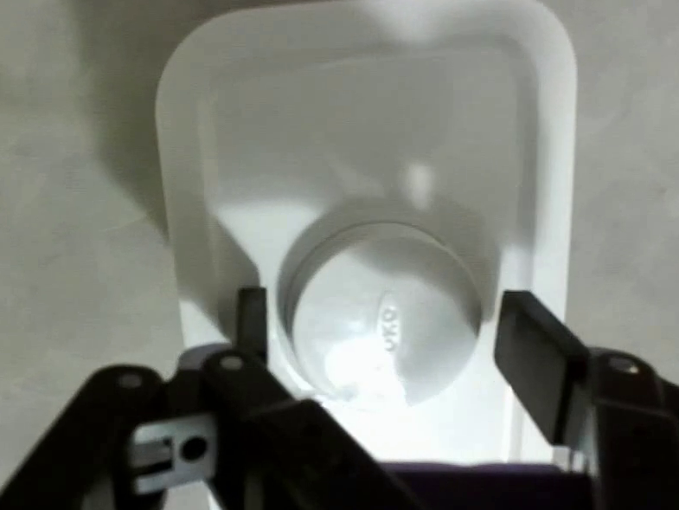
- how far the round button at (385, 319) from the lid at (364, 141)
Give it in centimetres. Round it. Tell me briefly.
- Straight line: 5 cm.
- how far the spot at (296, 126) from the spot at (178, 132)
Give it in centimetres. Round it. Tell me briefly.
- Straight line: 3 cm.
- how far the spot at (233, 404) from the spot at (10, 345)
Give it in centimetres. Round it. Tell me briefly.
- Straight line: 27 cm.
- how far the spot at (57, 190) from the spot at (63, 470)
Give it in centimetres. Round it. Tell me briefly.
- Straight line: 25 cm.
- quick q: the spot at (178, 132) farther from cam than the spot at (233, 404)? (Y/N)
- Y
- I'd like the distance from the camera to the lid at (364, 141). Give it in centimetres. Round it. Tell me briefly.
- I'd say 17 cm.
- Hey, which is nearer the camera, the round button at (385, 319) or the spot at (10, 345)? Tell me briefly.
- The round button at (385, 319), I think.
